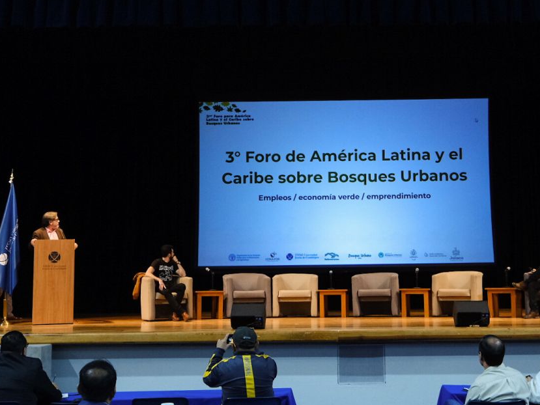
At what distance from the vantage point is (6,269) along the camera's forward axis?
8200 mm

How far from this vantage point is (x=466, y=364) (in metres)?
6.82

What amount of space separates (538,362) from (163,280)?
13.6 feet

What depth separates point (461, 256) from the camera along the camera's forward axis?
32.1 feet

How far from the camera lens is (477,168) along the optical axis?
9843 millimetres

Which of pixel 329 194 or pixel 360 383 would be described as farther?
pixel 329 194

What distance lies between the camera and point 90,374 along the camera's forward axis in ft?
9.53

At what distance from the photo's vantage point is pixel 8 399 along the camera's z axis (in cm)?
435

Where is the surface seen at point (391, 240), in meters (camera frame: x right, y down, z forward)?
(1.55, 0.49, 9.89)

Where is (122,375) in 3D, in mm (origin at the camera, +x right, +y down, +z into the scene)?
(-1313, 1536, 6894)

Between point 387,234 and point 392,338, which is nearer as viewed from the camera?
point 392,338

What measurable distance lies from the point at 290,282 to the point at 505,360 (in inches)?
135

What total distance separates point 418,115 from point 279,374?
4475mm

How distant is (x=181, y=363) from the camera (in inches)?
272

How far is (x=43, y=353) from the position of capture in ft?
21.8

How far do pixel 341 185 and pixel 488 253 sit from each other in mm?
2043

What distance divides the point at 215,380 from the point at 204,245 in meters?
5.60

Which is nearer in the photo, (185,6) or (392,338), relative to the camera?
(392,338)

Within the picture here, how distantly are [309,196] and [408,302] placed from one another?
1.88 metres

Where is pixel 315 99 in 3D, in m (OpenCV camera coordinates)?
(0.59, -1.34, 10.08)

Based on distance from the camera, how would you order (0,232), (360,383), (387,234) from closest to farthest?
(360,383)
(0,232)
(387,234)

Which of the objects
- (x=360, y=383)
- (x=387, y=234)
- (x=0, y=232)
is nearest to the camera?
(x=360, y=383)

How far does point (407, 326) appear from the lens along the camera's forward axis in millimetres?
7231
